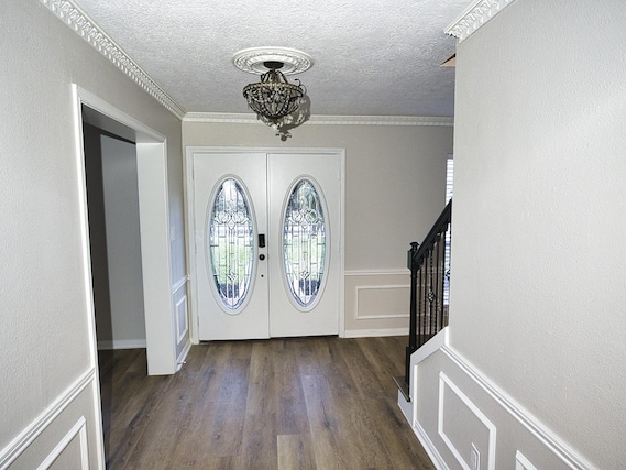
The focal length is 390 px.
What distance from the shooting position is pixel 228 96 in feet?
10.6

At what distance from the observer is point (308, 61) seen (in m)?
2.35

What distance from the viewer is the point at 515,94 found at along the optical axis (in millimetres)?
1470

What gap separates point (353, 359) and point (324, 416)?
102 centimetres

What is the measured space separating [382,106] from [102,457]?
3.34m

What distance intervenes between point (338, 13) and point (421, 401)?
2.30 metres

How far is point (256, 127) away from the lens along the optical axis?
400 centimetres

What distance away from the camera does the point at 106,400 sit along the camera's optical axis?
10.2 ft

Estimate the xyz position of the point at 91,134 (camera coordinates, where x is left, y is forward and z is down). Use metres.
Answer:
(2.16, 3.83, -0.98)

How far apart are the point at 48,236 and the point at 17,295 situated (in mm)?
284

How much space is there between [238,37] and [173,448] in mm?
2502

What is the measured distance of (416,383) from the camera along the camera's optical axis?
257cm

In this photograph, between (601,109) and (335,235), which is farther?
(335,235)

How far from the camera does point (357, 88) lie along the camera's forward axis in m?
3.02

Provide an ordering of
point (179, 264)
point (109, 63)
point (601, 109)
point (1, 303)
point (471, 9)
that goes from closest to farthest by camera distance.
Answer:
point (601, 109)
point (1, 303)
point (471, 9)
point (109, 63)
point (179, 264)

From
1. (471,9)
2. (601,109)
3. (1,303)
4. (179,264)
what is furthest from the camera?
(179,264)

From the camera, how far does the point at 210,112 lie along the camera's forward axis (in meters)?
3.86

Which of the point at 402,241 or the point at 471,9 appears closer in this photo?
the point at 471,9

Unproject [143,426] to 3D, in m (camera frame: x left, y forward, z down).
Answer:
(1.19, 2.75, 1.35)

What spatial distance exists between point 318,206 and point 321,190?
0.56 ft

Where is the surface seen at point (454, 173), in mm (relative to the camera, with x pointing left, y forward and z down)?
(-741, 2002, -321)

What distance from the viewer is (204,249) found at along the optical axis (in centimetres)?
409
